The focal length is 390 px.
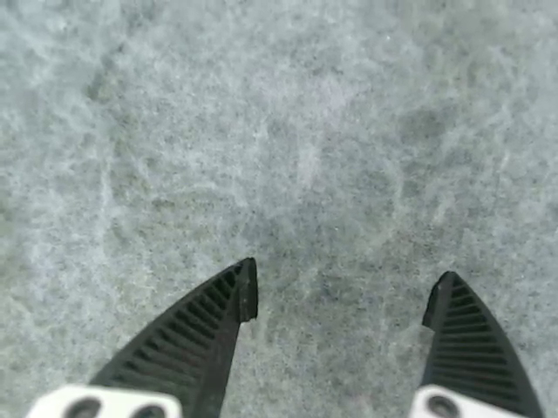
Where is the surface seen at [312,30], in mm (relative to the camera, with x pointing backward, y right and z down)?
(-142, 13, -63)

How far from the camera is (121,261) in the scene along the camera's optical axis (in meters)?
0.140

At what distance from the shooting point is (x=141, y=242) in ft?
0.461

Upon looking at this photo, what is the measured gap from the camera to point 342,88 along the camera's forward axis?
14.4cm

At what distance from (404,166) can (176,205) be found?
0.085 metres

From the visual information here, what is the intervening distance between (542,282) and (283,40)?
0.441 feet

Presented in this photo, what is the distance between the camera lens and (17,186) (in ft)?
0.448

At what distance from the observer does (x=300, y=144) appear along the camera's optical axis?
0.143 m

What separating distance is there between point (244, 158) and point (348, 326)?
7.3 cm

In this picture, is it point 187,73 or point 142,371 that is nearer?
point 142,371

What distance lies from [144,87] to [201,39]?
1.04 inches

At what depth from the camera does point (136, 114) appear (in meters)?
0.139

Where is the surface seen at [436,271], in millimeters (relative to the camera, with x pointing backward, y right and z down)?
(-149, 60, 25)

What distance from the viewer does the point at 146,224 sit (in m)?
0.140

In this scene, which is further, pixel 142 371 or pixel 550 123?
pixel 550 123

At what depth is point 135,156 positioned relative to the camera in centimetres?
13.9

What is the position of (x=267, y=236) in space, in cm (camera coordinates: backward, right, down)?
(-14.3, -0.3, 1.1)

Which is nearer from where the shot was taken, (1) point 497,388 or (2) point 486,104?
(1) point 497,388

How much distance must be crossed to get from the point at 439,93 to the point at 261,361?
11.9 centimetres

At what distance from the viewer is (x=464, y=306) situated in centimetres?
10.9
